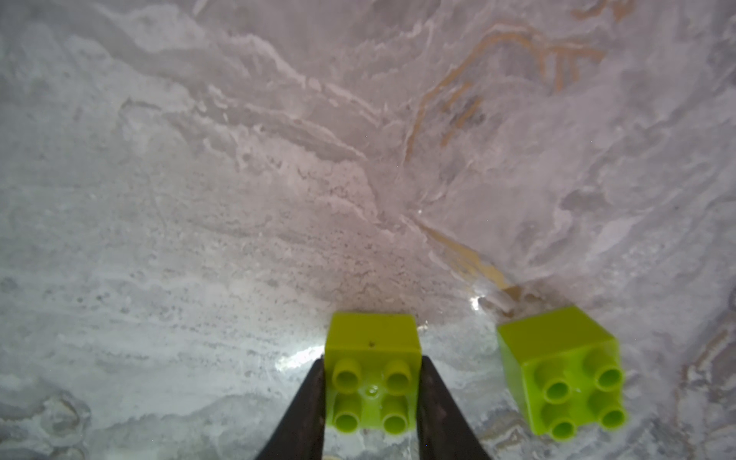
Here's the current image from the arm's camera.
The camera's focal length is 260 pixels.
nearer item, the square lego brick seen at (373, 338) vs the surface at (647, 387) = square lego brick seen at (373, 338)
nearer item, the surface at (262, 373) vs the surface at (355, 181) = surface at (355, 181)
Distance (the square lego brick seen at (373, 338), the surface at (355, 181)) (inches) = 2.0
